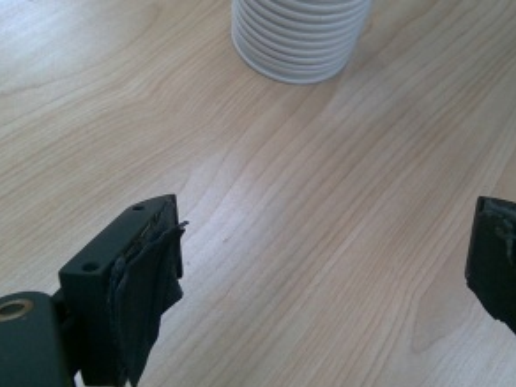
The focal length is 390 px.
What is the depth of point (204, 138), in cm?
19.2
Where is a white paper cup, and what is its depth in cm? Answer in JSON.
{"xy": [295, 36], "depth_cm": 18.5}
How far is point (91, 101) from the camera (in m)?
0.191
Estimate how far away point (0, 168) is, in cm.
17.1
